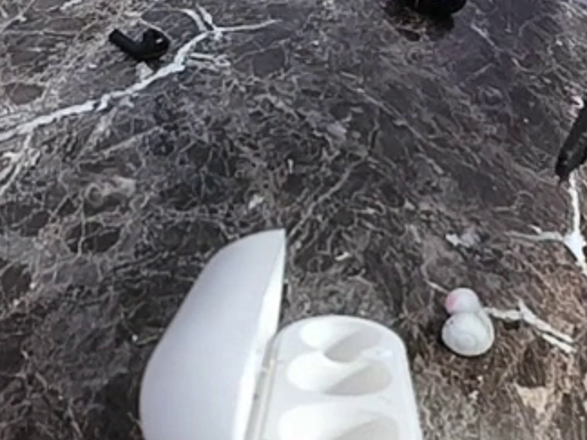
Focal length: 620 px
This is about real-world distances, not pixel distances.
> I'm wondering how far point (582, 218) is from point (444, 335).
5.4 inches
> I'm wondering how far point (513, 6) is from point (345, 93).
10.5 inches
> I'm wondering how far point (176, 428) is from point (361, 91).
10.9 inches
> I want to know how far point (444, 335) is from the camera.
8.8 inches
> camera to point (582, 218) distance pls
12.1 inches
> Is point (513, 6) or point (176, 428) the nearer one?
point (176, 428)
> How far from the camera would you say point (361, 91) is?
12.8 inches
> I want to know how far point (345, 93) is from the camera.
12.5 inches
